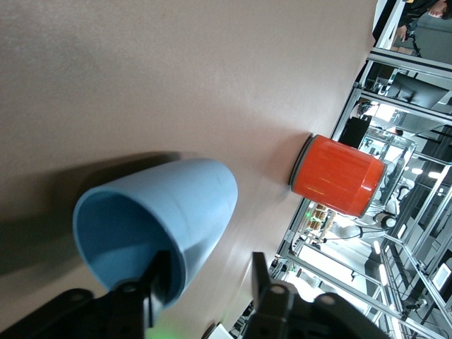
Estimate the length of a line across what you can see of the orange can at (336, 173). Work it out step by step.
Actual size ≈ 16.6 cm
Opposite edges: (324, 204), (349, 146)
Size in pixels = √((349 - 324)² + (204 - 146)²) = 63 px
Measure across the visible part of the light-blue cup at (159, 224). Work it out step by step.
Actual size ≈ 7.2 cm
Opposite edges: (142, 171), (182, 292)
Size in pixels = √((182 - 142)² + (292 - 171)²) = 127 px
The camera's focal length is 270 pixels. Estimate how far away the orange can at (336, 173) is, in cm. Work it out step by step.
Depth = focal length × actual size / size in pixels = 270 × 16.6 / 63 = 71.1 cm
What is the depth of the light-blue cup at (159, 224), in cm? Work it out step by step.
Depth = focal length × actual size / size in pixels = 270 × 7.2 / 127 = 15.3 cm
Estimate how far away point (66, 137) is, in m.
0.130
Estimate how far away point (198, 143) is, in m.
0.249
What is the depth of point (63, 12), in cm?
10.8
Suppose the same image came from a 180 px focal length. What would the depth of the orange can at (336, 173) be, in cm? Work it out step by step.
Depth = focal length × actual size / size in pixels = 180 × 16.6 / 63 = 47.4 cm
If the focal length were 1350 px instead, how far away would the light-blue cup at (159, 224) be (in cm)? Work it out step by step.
Depth = focal length × actual size / size in pixels = 1350 × 7.2 / 127 = 76.5 cm
